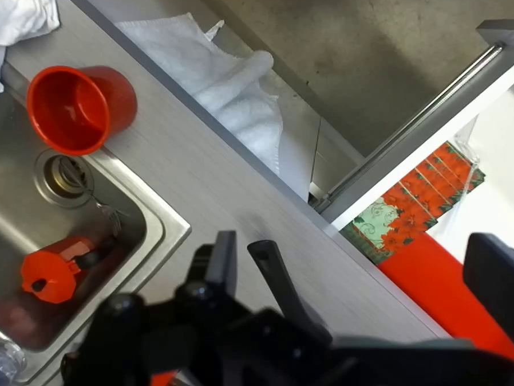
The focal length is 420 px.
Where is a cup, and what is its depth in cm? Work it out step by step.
Location: (123, 101)
Endpoints: (81, 68), (81, 154)
Apparent span = 154 - 68 = 86 px
Physical span ≈ 8.7 cm
Depth = focal length · physical span / apparent span = 420 · 8.7 / 86 = 42.5 cm
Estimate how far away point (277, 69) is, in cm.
137.5
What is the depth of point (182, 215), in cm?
53.7
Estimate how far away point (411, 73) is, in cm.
130.8
